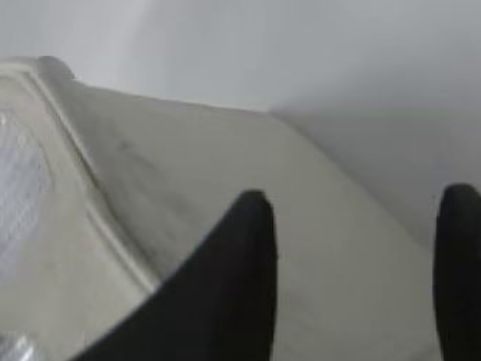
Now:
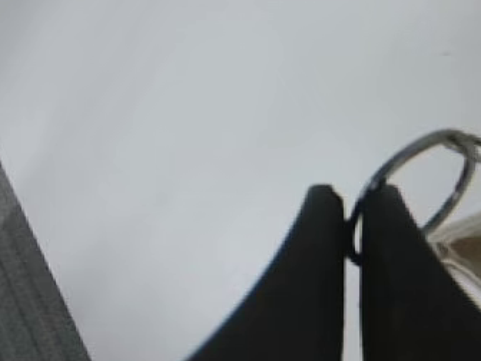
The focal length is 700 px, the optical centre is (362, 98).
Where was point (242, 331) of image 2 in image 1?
on the gripper
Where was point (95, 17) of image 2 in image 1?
out of view
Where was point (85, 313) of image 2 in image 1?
out of view
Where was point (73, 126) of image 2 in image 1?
out of view
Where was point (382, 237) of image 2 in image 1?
on the gripper
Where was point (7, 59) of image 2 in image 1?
out of view
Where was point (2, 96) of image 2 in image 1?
out of view
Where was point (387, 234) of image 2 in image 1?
on the gripper
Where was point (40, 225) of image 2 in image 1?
out of view
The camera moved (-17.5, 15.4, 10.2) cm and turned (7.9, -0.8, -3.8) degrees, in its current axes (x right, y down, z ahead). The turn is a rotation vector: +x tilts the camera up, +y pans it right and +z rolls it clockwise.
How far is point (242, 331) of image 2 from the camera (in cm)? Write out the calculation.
Same point in image 1: it moves with the camera, so can't triangulate
Estimated depth ~ 7.7 cm
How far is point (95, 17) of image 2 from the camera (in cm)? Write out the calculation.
Same point in image 1: out of view, so can't triangulate
Estimated depth ~ 33.5 cm
